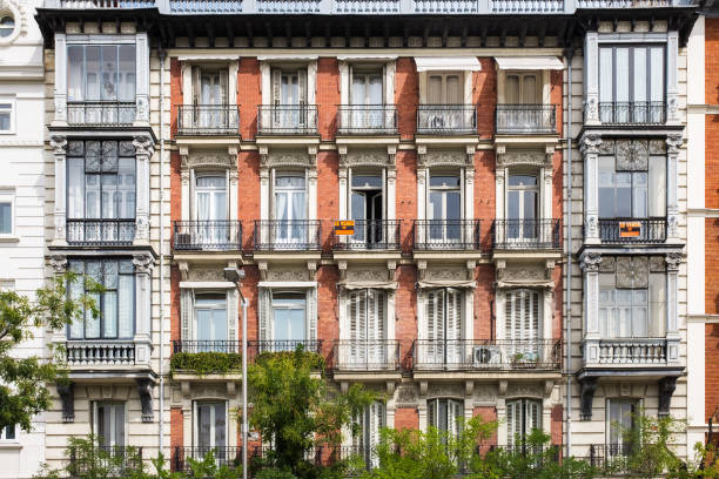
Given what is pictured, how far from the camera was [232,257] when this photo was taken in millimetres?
39875

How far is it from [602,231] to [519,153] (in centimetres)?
393

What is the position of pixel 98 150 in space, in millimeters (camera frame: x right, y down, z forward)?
(-8834, -2998, 40094)

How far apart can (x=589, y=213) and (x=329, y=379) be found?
1039 cm

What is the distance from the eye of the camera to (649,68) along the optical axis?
40.6 meters

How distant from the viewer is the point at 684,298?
40.4 m

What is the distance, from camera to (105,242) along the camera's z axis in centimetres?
3966

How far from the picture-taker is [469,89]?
135ft

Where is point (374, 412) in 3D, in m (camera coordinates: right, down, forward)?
(0.50, 5.89, 40.34)

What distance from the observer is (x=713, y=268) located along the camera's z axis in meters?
40.6

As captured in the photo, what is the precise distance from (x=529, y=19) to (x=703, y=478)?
53.4ft

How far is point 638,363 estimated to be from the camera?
39.2 metres

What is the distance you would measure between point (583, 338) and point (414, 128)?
9.23 metres

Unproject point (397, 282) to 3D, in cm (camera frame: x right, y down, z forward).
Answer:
(131, 147, 4056)

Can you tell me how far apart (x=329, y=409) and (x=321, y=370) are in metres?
3.52

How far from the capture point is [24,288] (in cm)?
4028

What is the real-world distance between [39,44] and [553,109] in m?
18.0

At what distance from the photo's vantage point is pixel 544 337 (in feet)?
132
